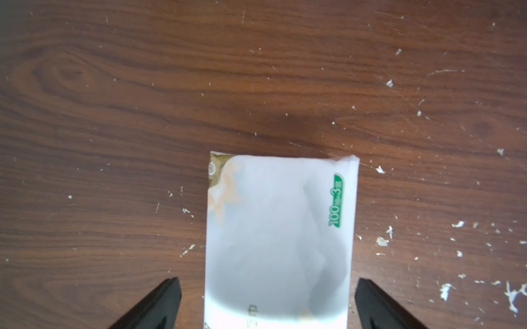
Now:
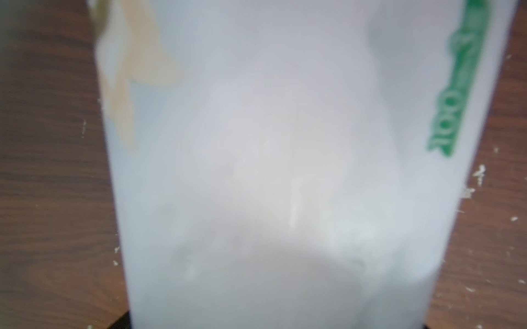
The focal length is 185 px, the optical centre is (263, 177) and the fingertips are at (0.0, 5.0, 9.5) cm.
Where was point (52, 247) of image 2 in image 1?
[126, 280]
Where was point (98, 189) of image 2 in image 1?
[160, 242]
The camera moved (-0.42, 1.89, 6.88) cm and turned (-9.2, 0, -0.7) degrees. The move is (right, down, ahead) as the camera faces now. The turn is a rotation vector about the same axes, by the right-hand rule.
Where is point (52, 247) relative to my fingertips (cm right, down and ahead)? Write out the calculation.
Same point in image 1: (126, 280)
Lens distortion: small
Without the rotation = (126, 280) rotated by (9.2, 0, 0.7) degrees = (135, 242)
Disparity in x = 135 - 52 = 83 px
Pixels from centre = 135 - 263 = -128 px
Depth = (focal length · move right - pixels from centre · move ahead) / disparity = (185 · (-0.42) - (-128) · 6.88) / 83 = (-77.7 - (-880.64)) / 83 = 802.94 / 83 = 9.7 cm
Right of the camera ≈ -11.1 cm
Down from the camera ≈ 3.4 cm
From the fingertips = (right, down, depth) - fingertips = (-11.1, 3.4, 9.7) - (0.0, 5.0, 9.5) = (-11.1, -1.6, 0.2) cm
Between the fingers? no
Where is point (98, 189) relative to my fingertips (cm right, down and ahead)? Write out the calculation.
Same point in image 1: (160, 242)
Lens distortion: small
Without the rotation = (160, 242) rotated by (9.2, 0, 0.7) degrees = (164, 209)
Disparity in x = 164 - 98 = 66 px
Pixels from centre = 164 - 263 = -99 px
Depth = (focal length · move right - pixels from centre · move ahead) / disparity = (185 · (-0.42) - (-99) · 6.88) / 66 = (-77.7 - (-681.12)) / 66 = 603.42 / 66 = 9.1 cm
Right of the camera = (x - centre x) · depth / focal length = (98 - 263) · 9.1 / 185 = -8.1 cm
Down from the camera = (y - centre y) · depth / focal length = (189 - 177) · 9.1 / 185 = 0.6 cm
From the fingertips = (right, down, depth) - fingertips = (-8.1, 0.6, 9.1) - (0.0, 5.0, 9.5) = (-8.1, -4.4, -0.4) cm
Between the fingers? no
